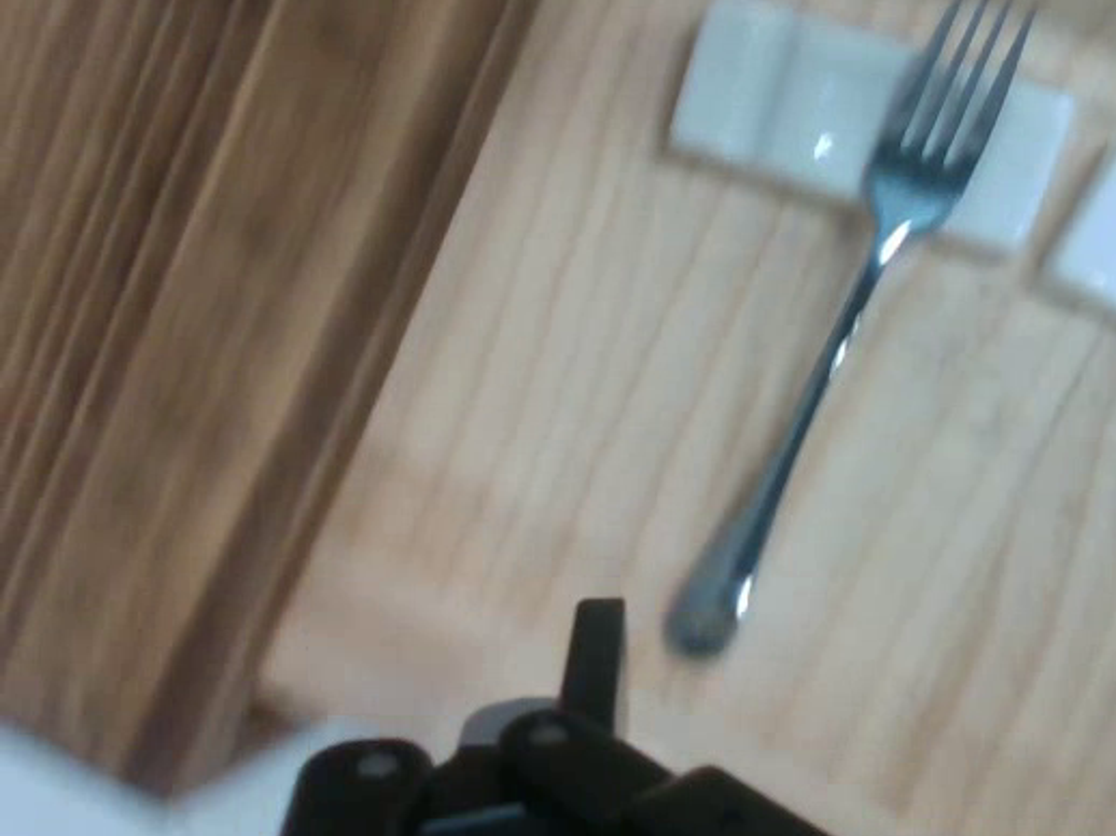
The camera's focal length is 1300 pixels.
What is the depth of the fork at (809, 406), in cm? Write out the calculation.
True span ≈ 18.3 cm
Endpoints: (697, 655), (958, 80)
Apparent span = √((958 − 697)² + (655 − 80)²) = 631 px
Depth = focal length × true span / apparent span = 1300 × 18.3 / 631 = 37.7 cm
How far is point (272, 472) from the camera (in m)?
0.302
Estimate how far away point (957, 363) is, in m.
0.382
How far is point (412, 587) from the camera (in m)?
0.405
